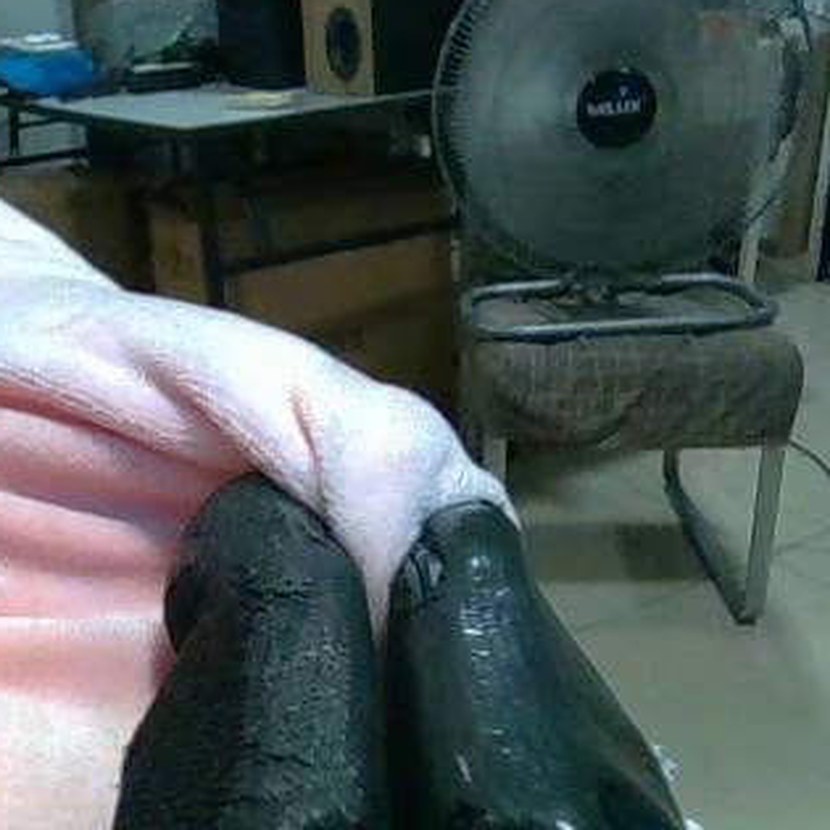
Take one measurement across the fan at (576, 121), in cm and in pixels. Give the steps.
Physical size ~ 45.8 cm
Opposite edges: (433, 121), (797, 121)
Apparent size = 797 - 433 = 364 px
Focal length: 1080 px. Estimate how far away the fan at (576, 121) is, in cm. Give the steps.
Depth = focal length * physical size / apparent size = 1080 * 45.8 / 364 = 135.9 cm
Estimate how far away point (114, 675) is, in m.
0.094
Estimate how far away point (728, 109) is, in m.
1.326
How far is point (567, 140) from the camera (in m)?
1.331
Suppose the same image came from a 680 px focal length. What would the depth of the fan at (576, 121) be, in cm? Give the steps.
Depth = focal length * physical size / apparent size = 680 * 45.8 / 364 = 85.6 cm
